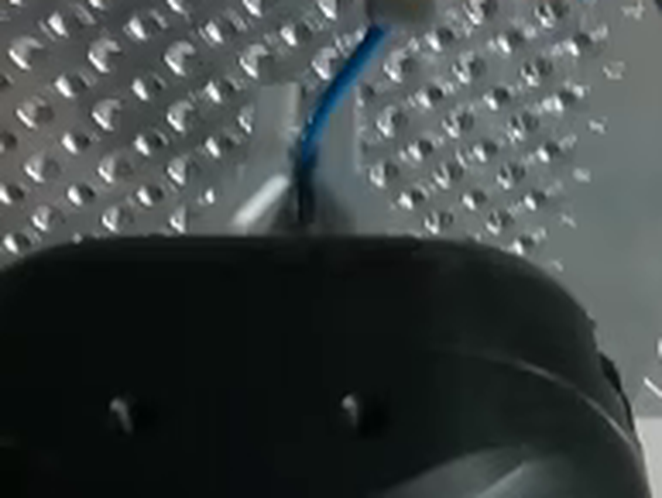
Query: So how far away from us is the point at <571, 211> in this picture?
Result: around 33.5 cm
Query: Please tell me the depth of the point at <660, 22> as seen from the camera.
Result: around 28.6 cm
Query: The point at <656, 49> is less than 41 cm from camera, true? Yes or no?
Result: yes
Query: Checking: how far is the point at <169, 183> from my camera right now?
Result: around 31.5 cm
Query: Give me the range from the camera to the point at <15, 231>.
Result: around 32.4 cm
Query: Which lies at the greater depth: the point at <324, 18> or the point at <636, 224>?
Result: the point at <636, 224>
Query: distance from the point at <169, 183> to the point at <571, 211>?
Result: around 12.8 cm
